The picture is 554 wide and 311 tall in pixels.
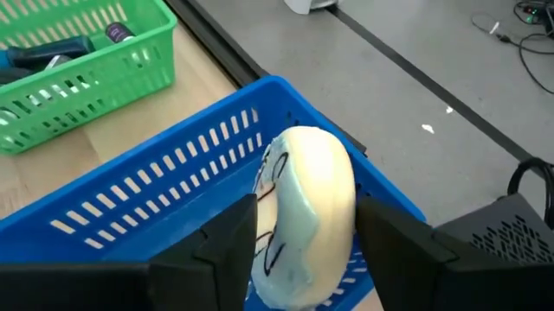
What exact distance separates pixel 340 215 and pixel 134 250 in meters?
0.131

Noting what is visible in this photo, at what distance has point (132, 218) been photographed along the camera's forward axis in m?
0.167

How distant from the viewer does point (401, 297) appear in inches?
2.90

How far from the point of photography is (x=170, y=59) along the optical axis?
0.200m

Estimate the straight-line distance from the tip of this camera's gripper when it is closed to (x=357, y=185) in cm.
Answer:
4.2

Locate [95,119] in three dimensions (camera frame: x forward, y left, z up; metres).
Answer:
(0.206, 0.136, 0.027)

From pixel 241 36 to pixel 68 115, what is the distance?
4.662 ft

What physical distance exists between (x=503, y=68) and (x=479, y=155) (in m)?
0.617

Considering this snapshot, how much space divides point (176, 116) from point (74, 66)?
68 mm

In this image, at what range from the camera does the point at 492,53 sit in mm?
1490

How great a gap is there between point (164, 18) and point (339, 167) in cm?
16.0

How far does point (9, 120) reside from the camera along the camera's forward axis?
166 millimetres

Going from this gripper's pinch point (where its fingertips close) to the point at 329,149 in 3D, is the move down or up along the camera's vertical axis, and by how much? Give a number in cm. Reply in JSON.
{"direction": "up", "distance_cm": 2.1}

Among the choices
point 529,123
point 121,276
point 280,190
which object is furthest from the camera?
point 529,123

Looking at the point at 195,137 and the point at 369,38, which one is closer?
the point at 195,137

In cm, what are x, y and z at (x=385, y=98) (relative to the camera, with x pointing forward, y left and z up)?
(130.9, -50.2, 27.5)

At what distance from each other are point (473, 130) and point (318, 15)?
100.4 cm

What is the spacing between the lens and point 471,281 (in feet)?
0.164

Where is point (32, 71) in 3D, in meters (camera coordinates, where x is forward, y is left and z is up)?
(0.208, 0.185, 0.064)

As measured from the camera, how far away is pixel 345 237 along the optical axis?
10.0 cm

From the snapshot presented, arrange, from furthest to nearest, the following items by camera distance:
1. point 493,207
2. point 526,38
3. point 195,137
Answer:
point 526,38 → point 493,207 → point 195,137

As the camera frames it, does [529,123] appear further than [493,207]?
Yes

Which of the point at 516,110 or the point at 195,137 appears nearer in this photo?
the point at 195,137

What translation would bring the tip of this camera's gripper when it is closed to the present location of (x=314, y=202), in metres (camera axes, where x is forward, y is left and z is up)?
(-0.013, -0.002, 0.003)

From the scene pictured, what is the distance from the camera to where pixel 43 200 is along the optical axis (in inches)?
4.77

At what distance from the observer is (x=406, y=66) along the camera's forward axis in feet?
4.653

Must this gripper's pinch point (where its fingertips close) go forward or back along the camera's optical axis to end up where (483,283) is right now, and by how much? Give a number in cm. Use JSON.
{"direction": "back", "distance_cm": 6.2}
